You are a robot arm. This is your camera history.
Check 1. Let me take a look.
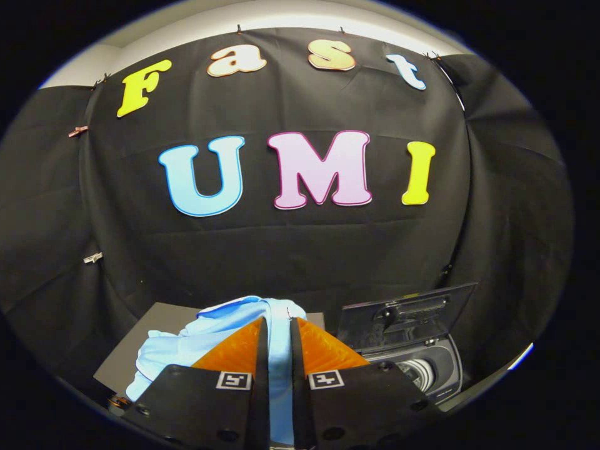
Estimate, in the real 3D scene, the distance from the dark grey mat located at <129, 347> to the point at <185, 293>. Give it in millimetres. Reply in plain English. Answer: They're about 615 mm apart.
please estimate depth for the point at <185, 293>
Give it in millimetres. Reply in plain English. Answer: 803 mm.
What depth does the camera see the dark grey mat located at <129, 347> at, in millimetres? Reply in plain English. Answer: It's about 224 mm away.
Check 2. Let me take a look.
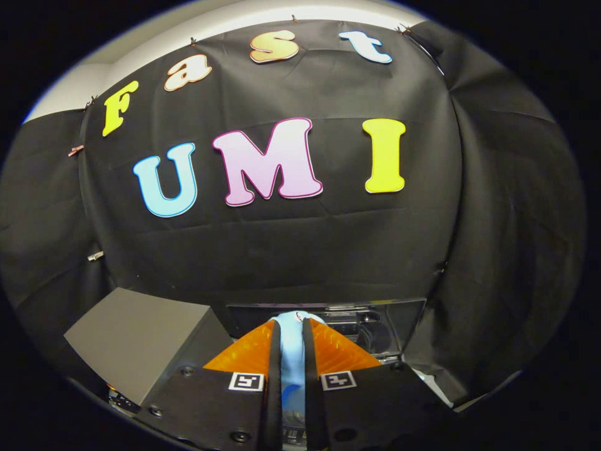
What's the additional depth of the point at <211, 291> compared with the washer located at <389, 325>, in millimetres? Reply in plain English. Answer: Approximately 564 mm.
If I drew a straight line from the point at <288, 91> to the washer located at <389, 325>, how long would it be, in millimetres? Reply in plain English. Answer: Around 834 mm, point to point.
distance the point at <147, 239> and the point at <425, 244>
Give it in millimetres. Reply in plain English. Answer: Straight line: 1271 mm.
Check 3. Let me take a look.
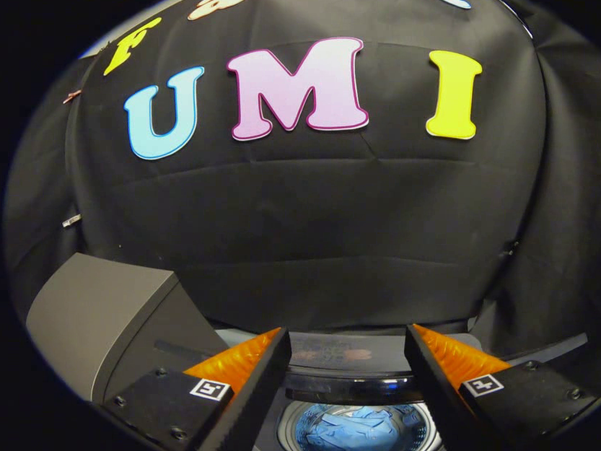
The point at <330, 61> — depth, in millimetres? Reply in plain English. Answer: Close to 455 mm.
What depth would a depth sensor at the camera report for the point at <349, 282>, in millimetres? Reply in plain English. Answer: About 780 mm from the camera.
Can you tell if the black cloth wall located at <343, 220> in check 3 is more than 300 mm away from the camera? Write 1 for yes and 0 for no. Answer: 1
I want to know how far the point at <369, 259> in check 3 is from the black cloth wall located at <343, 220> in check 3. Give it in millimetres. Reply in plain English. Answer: It's about 181 mm.
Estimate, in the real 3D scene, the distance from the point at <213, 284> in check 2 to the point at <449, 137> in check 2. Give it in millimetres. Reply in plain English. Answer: ~1304 mm
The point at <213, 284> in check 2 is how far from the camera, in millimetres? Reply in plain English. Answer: Around 866 mm.
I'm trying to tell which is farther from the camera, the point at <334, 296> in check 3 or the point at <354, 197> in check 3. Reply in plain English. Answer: The point at <334, 296> in check 3, by depth.
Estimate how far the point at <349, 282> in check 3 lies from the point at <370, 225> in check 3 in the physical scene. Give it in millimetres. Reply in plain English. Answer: Around 254 mm.
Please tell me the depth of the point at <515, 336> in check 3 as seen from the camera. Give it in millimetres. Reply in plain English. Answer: 518 mm from the camera.
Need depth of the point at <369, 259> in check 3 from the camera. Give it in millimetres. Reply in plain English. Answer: Somewhere near 722 mm.
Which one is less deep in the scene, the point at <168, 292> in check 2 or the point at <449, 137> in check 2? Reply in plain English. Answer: The point at <449, 137> in check 2 is nearer.
